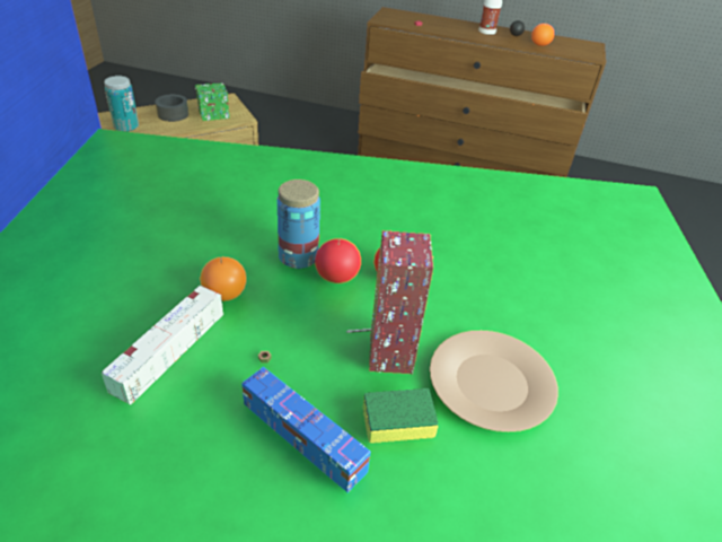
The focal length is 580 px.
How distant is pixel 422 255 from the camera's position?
0.730m

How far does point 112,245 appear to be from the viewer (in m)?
1.022

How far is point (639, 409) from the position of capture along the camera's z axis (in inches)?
32.56

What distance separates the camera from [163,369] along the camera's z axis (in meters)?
0.815

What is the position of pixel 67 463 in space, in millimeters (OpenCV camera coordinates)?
(-358, 234, 705)

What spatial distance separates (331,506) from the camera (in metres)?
0.687

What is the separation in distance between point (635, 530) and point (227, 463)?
499mm

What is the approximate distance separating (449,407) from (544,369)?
167 millimetres

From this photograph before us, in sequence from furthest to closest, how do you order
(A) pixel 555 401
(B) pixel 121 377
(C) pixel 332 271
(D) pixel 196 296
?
(C) pixel 332 271 > (D) pixel 196 296 > (A) pixel 555 401 > (B) pixel 121 377

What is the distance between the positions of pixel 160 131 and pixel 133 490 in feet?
4.529

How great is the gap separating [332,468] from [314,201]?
42.2 cm

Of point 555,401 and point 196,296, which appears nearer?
point 555,401

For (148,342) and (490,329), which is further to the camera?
(490,329)

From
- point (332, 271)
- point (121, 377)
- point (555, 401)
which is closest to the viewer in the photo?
point (121, 377)

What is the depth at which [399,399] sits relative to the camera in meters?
0.773

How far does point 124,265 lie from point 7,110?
1.142ft

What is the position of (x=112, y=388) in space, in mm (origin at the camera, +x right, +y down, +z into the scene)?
(-331, 157, 772)

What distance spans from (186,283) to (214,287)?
91mm

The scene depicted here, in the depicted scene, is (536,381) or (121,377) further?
(536,381)

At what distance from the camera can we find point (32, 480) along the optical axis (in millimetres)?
686

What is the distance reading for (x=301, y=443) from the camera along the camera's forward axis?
0.721 meters

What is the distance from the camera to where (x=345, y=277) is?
95.3cm

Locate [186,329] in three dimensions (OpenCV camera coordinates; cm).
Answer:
(-25.1, 8.3, 83.3)
